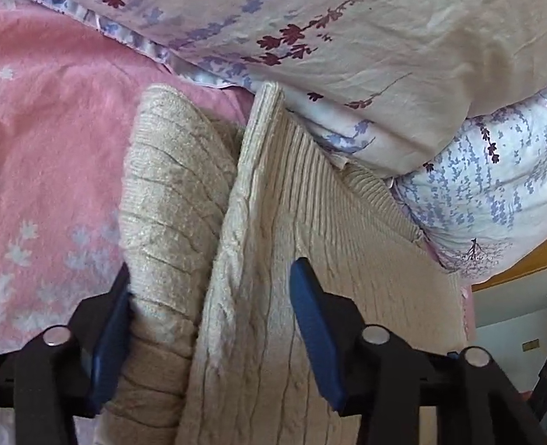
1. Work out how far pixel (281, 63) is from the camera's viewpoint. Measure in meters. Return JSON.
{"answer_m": 0.144}
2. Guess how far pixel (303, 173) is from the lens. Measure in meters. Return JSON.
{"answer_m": 0.179}
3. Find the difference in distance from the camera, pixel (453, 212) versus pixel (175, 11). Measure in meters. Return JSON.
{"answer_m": 0.225}
